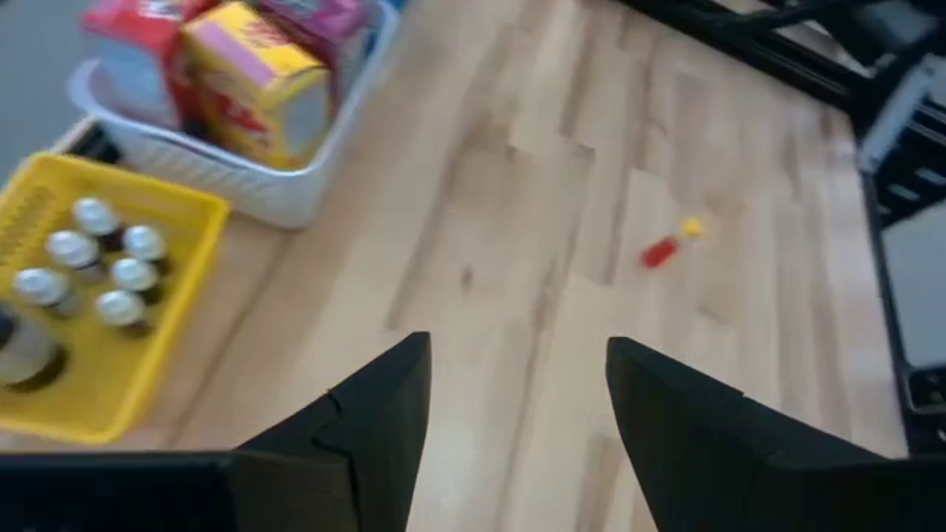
which way does the white cap at [120, 305] move in the image to get to the yellow slotted plastic bin at [83, 411], up or down? Down.
Looking at the frame, which way is the small bottle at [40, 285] from the yellow slotted plastic bin at [83, 411], up or down? Up.
with the gripper stationary, does the yellow slotted plastic bin at [83, 411] need to move left to line up with it? Write 1 for yes and 0 for no. 0
Would the small bottle need to be moved right to sit directly in line with the unmoving gripper? Write 1 for yes and 0 for no. 1
Quick one: left or right to back the gripper off from the white cap at [120, 305]? Right.
